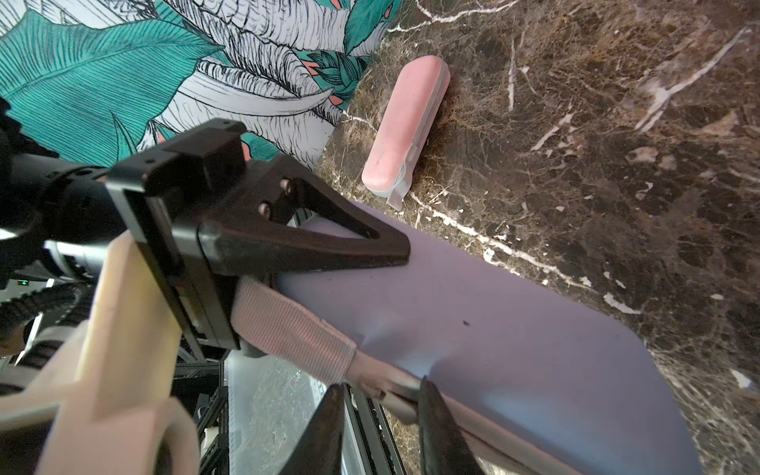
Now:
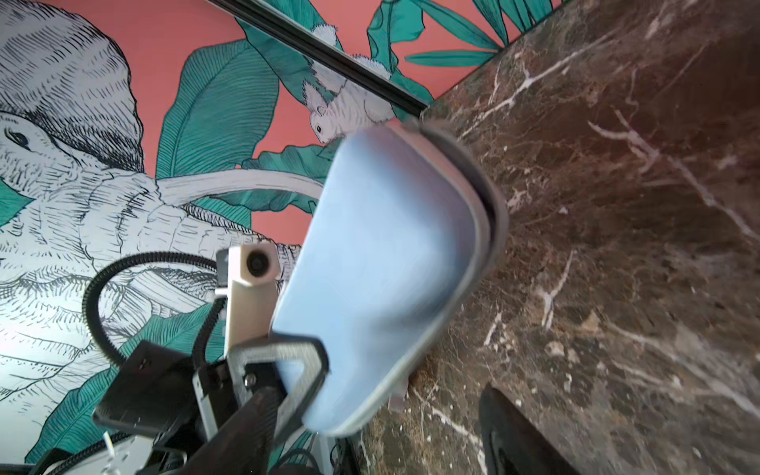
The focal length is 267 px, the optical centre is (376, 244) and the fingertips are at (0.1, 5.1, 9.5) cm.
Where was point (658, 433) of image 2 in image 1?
[751, 239]
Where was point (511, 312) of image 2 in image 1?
[590, 113]
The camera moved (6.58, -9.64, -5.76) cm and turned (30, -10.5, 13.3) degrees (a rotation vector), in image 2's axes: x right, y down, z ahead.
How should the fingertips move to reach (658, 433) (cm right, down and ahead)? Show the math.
Match in image 1: (751, 239)
Lens distortion: small
Corrected for the turn = (751, 239) rotated by (-30, 10.5, -13.3) degrees = (975, 276)
Shift in x = 975 - 658 = 317 px
Pixels from centre = 975 - 376 = 599 px
Depth = (focal length · move right - pixels from centre · move ahead) / shift = (267 · 6.58 - 599 · (-5.76)) / 317 = (1756.86 - (-3450.24)) / 317 = 5207.1 / 317 = 16.4 cm
Right of the camera ≈ 17.5 cm
Down from the camera ≈ 10.9 cm
Offset = (right, down, depth) - fingertips = (17.5, 10.9, 16.4) - (0.1, 5.1, 9.5) = (17.4, 5.8, 6.9) cm
Between the fingers? no
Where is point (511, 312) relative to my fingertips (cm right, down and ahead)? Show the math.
Match in image 1: (590, 113)
Lens distortion: small, but non-square pixels can throw off triangulation
Estimated depth ≈ 28.2 cm
Right of the camera ≈ 14.3 cm
Down from the camera ≈ 6.8 cm
Offset = (right, down, depth) - fingertips = (14.3, 6.8, 28.2) - (0.1, 5.1, 9.5) = (14.2, 1.7, 18.7) cm
Between the fingers? no
